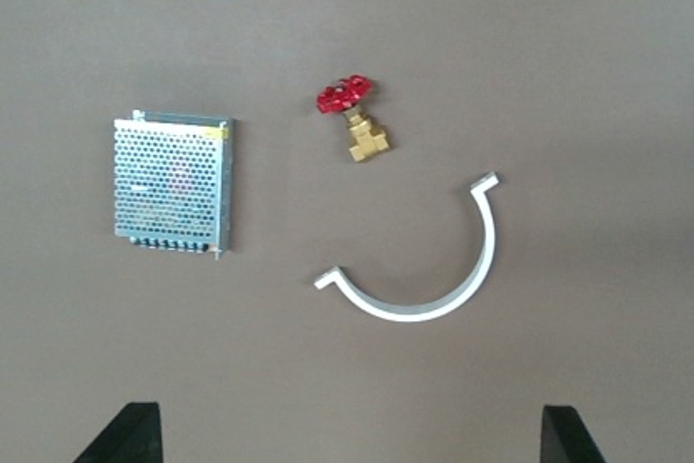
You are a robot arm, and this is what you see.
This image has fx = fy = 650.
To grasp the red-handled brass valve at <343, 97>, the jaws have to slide left.
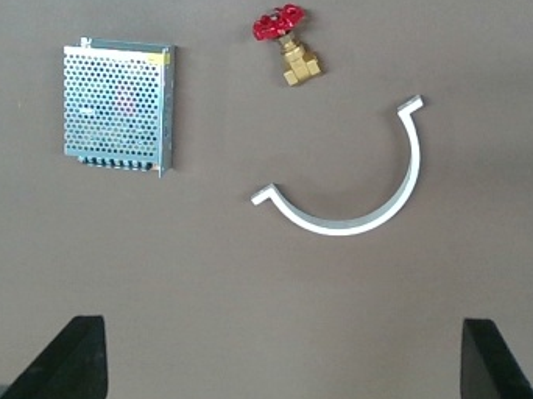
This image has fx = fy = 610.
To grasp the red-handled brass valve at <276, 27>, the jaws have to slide left.
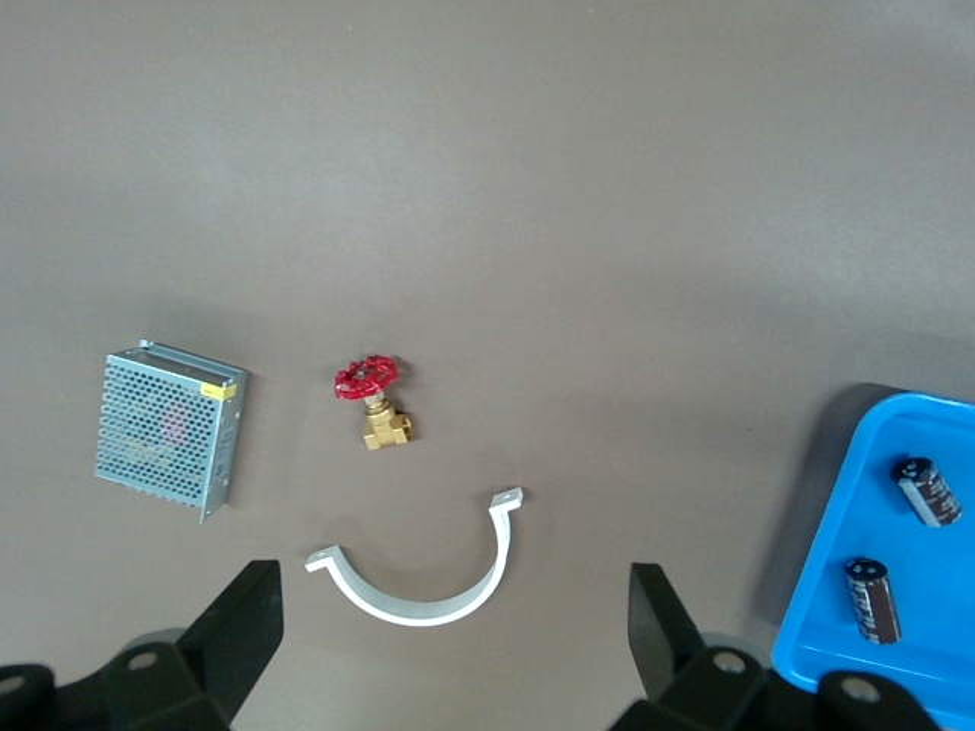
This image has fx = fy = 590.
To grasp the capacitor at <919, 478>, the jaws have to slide right.
